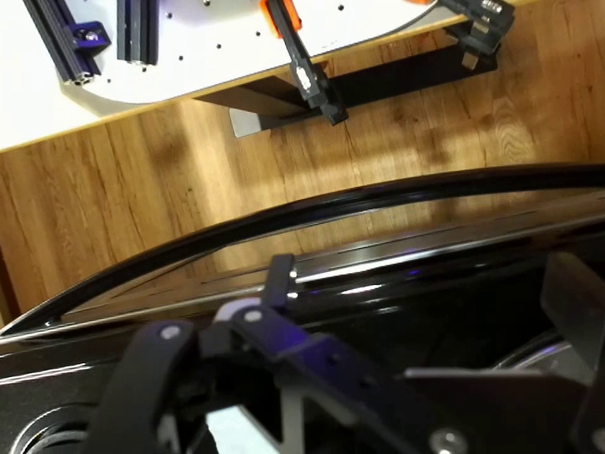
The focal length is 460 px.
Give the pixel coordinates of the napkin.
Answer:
(239, 429)

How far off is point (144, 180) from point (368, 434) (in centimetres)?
139.9

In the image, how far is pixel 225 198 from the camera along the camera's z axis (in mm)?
1321

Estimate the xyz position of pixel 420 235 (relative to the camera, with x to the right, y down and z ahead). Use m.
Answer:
(0.101, 0.007, 0.389)

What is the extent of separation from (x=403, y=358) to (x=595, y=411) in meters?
0.285

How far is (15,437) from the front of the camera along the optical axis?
44.9cm

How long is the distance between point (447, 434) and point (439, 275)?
0.270 metres

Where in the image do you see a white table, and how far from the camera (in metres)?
[219, 65], 0.447 metres

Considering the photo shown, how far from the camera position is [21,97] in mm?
509

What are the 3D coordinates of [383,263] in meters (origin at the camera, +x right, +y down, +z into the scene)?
(0.063, 0.029, 0.356)

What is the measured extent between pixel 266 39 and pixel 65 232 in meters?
1.272

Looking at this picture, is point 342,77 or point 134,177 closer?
point 342,77

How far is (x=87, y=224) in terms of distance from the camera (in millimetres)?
1457

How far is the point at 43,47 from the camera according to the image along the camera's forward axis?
1.607 feet

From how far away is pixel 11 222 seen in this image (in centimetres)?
152.8

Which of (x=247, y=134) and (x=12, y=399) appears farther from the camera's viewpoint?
(x=247, y=134)

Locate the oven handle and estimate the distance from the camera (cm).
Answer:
(309, 207), 41.6 cm

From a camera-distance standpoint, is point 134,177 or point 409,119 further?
point 134,177

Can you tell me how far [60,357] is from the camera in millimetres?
416

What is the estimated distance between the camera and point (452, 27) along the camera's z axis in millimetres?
438
